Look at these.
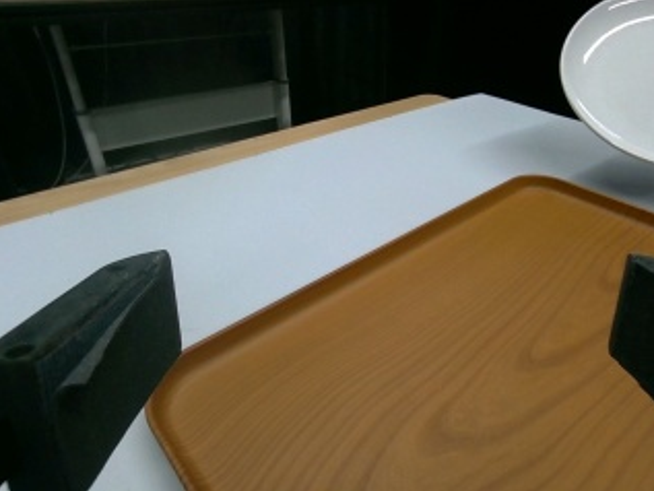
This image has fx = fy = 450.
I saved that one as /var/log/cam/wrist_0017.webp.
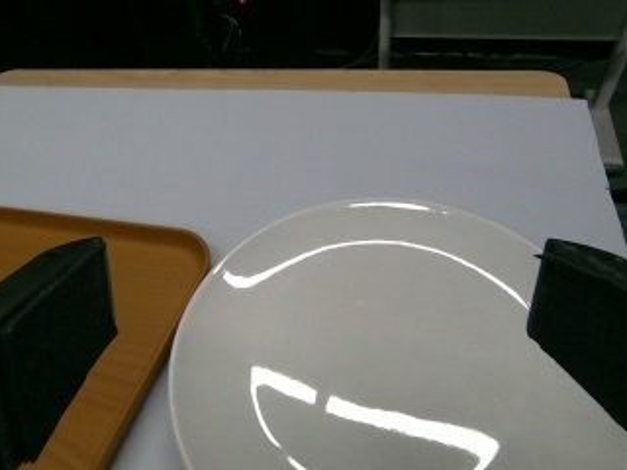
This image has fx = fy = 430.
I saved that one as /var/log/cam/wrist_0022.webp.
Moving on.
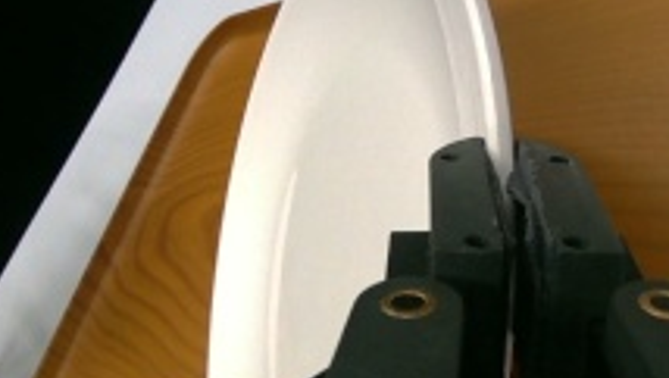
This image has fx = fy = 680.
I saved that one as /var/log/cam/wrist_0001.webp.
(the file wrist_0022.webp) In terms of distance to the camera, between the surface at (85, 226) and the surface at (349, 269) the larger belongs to the surface at (85, 226).
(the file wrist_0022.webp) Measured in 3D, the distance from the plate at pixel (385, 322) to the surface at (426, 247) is 2 in.
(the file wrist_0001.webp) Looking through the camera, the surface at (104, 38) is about 46 in away.
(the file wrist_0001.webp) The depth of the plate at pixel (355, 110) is 9 in.
